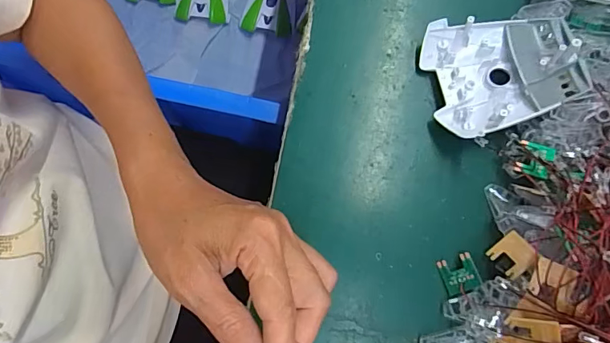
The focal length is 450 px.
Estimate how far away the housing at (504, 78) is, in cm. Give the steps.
Endpoints: (419, 69), (587, 70)
Physical span ≈ 13.3 cm
Span in the image = √((587 − 419)² + (70 − 69)²) = 168 px
Depth = focal length × physical span ÷ span in the image = 450 × 13.3 ÷ 168 = 35.6 cm
